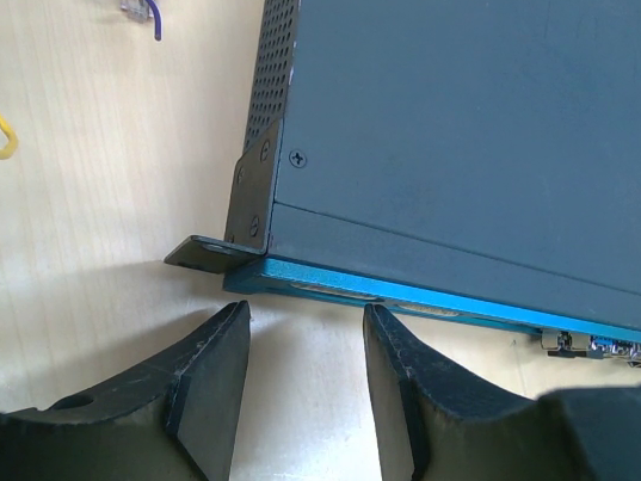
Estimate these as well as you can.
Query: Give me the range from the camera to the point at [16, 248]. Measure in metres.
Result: 0.136 m
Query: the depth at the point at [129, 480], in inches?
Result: 2.4 in
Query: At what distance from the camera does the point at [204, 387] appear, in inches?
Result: 3.9 in
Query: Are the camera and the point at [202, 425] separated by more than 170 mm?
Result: no
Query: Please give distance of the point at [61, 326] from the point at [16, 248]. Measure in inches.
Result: 1.0 in
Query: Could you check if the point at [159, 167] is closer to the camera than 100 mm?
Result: no
